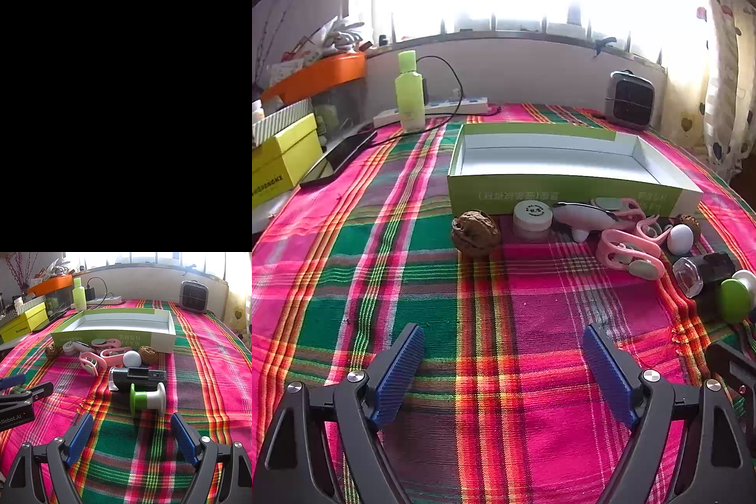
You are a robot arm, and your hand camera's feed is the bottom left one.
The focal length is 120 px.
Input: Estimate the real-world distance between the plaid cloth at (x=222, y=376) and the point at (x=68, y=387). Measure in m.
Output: I'd say 0.228 meters.
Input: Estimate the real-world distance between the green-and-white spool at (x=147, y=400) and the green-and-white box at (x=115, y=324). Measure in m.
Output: I'd say 0.241 meters.
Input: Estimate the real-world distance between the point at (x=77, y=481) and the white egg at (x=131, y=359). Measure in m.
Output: I'd say 0.153 meters.
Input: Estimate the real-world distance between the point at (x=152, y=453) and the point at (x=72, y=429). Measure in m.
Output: I'd say 0.071 meters.
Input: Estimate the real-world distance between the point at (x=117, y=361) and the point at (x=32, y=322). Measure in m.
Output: I'd say 0.487 meters.
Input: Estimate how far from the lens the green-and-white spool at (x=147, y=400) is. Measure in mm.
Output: Roughly 109 millimeters from the viewpoint.
